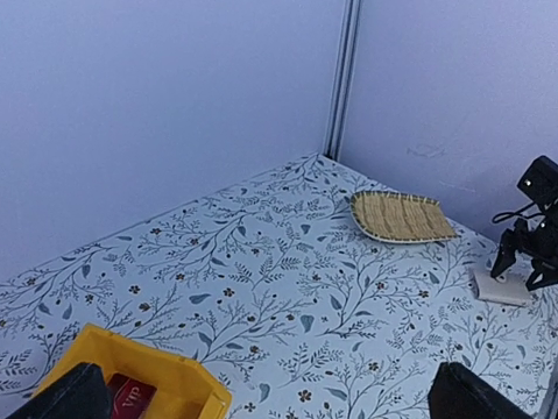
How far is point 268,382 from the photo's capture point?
0.460 meters

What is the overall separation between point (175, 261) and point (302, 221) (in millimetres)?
256

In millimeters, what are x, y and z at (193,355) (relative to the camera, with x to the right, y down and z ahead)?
(-108, 189, 480)

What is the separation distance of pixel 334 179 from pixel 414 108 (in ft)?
0.811

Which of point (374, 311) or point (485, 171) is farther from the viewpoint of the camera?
point (485, 171)

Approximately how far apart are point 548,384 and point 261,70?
29.44 inches

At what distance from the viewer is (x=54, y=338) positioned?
0.461 meters

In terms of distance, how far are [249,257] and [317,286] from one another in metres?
0.123

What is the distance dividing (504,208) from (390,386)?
522 mm

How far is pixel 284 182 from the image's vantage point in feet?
2.858

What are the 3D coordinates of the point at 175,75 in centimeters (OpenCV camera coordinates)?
(-16.9, -21.9, 60.7)

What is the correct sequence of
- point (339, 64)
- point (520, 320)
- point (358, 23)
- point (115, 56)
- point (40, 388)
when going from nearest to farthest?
point (40, 388)
point (115, 56)
point (520, 320)
point (358, 23)
point (339, 64)

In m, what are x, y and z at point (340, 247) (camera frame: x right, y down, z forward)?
(0.110, 0.068, 0.700)

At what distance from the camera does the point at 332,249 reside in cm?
69.3

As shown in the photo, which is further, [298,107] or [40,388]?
[298,107]

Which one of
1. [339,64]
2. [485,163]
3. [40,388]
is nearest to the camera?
[40,388]

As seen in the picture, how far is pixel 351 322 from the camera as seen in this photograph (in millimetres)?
556

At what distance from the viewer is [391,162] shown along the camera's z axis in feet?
3.104

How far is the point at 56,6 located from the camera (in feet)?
1.348

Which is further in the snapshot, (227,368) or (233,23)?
(233,23)

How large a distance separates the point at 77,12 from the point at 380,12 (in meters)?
0.656

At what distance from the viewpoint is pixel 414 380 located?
18.67 inches

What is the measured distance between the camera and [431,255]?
70.2 centimetres
